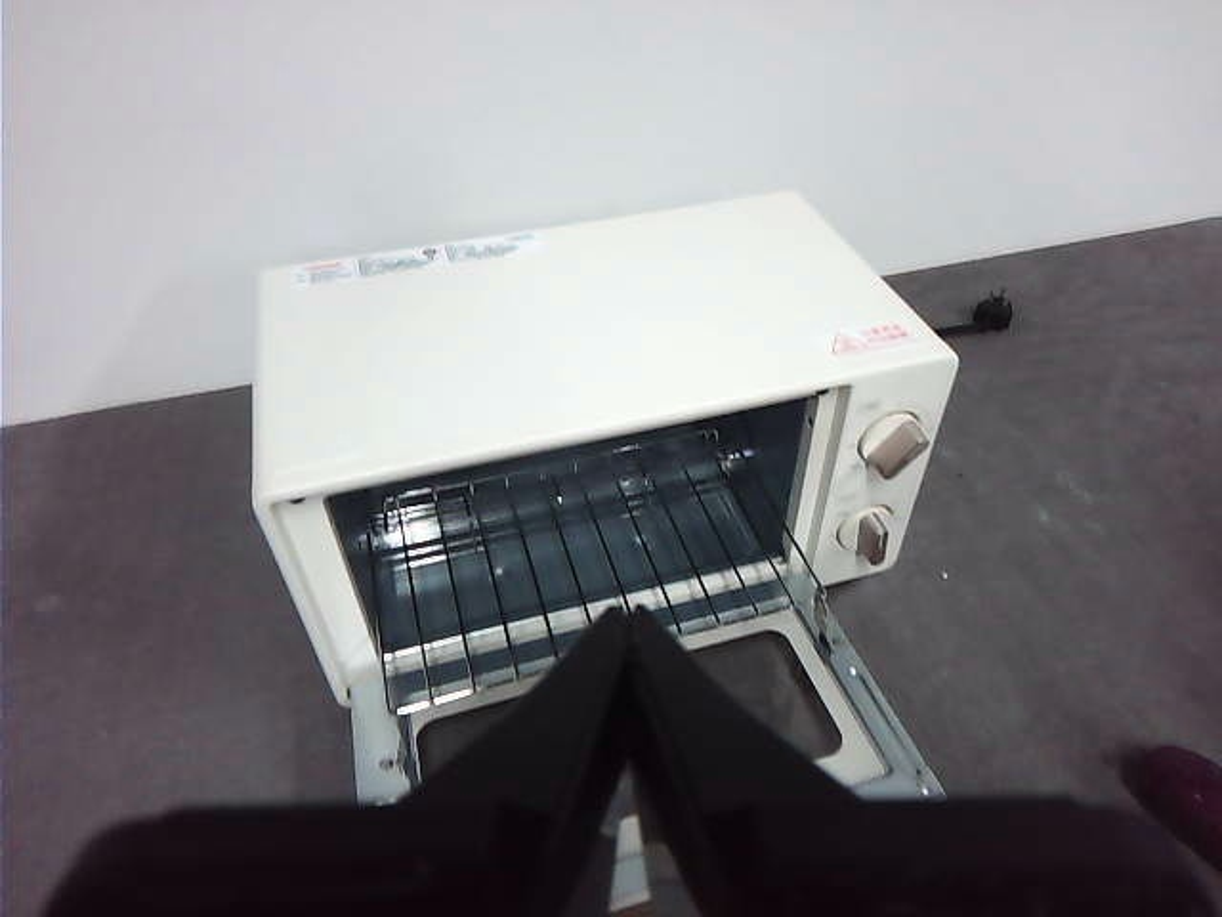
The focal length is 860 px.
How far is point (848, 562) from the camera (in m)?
0.560
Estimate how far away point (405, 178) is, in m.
0.703
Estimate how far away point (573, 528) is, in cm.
60.7
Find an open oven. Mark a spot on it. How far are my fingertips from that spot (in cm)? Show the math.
Where the fingertips would meet: pixel (632, 668), depth ≈ 12.3 cm
Open oven: pixel (575, 323), depth ≈ 47.9 cm
Ahead = object depth − fingertip depth = 47.9 − 12.3 = 35.6 cm
Right of the fingertips ≈ -2.9 cm
Down from the fingertips ≈ -10.5 cm
Total distance = √(ahead² + right² + down²) = √(35.6² + (-2.9)² + (-10.5)²) = 37.2 cm
